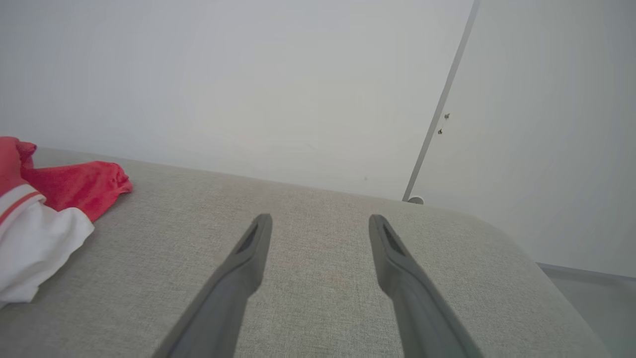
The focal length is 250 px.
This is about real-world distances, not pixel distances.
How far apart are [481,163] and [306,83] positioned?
1.506 feet

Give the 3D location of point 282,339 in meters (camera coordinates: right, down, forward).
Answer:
(-0.026, 0.124, 0.188)

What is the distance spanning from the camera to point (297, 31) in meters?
0.446

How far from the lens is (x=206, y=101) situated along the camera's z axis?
0.521 m

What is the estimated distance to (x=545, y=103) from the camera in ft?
1.666

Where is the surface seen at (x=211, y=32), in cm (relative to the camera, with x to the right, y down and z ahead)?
(-19.5, -27.5, 45.3)

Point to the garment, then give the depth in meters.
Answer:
(44, 218), 0.196 meters

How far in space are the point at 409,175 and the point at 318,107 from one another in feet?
0.884

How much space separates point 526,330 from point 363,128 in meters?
0.413

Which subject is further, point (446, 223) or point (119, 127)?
point (119, 127)

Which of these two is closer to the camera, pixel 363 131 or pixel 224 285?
pixel 224 285

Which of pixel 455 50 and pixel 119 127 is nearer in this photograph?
pixel 455 50

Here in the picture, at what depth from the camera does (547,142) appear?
55.0 centimetres

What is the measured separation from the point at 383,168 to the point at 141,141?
57.3cm

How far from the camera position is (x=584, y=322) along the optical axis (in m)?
0.259

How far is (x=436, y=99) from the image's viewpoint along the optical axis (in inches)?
19.36

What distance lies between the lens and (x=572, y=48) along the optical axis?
45.2cm

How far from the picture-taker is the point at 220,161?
1.930 ft
